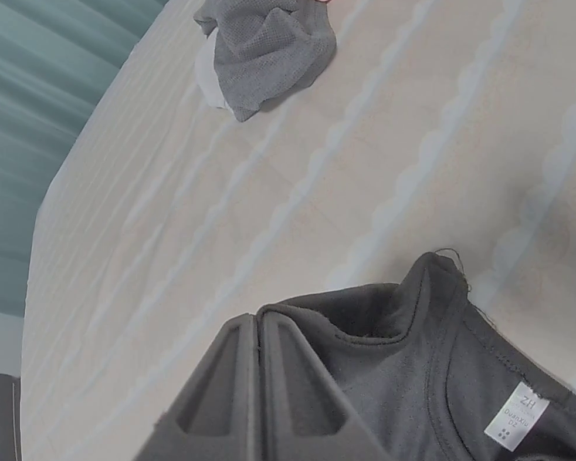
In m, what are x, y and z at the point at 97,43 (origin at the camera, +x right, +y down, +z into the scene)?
(-0.847, -0.797, 1.010)

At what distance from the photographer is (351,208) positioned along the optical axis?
0.736ft

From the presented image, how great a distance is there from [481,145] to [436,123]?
3.6cm

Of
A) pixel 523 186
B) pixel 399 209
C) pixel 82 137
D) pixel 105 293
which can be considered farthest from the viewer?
pixel 82 137

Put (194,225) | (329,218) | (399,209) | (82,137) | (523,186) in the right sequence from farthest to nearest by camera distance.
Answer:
(82,137) > (194,225) > (329,218) > (399,209) > (523,186)

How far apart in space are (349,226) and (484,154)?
0.339 feet

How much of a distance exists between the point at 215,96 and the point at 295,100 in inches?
4.68

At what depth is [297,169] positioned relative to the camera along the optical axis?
264 mm

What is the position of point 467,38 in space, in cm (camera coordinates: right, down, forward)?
(14.5, -13.9, 18.8)

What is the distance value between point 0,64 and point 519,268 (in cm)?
167.7

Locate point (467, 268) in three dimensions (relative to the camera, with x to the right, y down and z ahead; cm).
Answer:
(10.5, 2.6, 17.0)

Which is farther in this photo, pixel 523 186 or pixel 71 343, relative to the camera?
pixel 71 343

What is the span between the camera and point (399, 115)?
215 millimetres

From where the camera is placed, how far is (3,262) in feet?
4.97

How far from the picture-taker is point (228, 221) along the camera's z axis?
0.988 feet

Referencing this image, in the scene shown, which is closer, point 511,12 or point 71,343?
point 511,12

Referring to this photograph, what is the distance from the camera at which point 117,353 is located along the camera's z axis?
14.36 inches

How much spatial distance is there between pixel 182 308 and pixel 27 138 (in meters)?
1.49

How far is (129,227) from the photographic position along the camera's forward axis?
1.414ft

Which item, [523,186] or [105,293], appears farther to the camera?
[105,293]

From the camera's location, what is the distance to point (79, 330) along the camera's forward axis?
1.500 feet

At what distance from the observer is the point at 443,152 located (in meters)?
0.19

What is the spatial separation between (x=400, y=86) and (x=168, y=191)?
31.3 centimetres
